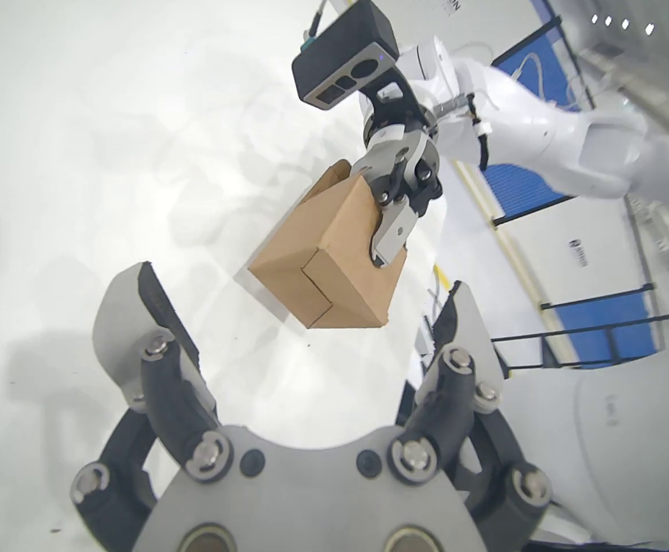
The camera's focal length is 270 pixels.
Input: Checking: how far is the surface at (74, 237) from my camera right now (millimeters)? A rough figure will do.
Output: 158mm.
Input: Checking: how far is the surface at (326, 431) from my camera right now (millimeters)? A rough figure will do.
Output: 268mm.
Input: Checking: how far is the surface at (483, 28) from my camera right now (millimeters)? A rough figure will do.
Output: 2080mm.
